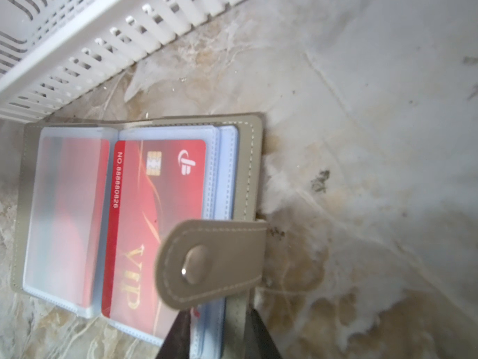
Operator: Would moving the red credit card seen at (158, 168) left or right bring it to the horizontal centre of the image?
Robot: right
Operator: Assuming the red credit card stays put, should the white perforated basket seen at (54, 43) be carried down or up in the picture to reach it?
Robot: down
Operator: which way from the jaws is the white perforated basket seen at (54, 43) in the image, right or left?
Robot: left
